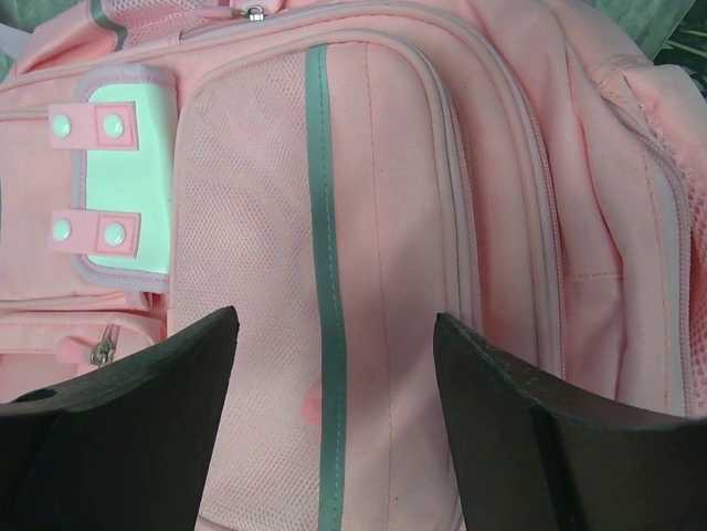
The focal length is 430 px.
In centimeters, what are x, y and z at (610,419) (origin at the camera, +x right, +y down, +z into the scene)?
(3.9, 2.3, 6.4)

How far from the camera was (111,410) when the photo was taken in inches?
2.81

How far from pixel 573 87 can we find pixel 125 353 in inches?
9.38

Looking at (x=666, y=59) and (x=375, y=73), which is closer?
(x=375, y=73)

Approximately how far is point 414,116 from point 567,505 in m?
0.128

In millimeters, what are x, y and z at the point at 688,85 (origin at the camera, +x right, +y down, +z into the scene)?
(119, -65, 152)

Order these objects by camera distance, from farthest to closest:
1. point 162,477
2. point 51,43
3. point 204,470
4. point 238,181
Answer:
point 51,43
point 238,181
point 204,470
point 162,477

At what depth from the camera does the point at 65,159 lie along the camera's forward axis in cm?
24.7

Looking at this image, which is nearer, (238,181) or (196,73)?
(238,181)

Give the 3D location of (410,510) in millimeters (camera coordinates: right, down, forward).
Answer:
(21, 85, 151)

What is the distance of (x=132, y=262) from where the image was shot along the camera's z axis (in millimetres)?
232

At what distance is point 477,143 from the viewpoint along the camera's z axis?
0.547ft

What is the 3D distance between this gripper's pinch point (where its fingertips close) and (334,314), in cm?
1.6

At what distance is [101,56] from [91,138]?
0.063m

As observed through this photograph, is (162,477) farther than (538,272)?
No

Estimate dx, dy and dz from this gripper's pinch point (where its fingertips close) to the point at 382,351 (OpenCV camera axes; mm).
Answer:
(17, 12, 9)

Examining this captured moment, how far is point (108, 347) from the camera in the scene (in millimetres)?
230

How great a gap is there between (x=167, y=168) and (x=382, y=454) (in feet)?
0.578

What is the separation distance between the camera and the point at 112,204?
0.237 meters

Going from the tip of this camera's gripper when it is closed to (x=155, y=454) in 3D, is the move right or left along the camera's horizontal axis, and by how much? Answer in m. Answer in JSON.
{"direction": "left", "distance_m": 0.034}

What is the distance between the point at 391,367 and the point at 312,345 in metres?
0.033

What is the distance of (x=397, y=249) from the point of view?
6.15 inches

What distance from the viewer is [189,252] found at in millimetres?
209

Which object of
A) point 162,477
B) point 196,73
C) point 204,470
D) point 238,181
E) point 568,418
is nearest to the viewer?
point 568,418

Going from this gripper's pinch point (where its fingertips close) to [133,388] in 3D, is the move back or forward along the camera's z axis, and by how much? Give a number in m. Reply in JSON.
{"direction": "back", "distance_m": 0.070}

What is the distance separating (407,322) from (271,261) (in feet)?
0.213

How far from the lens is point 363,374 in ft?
0.525
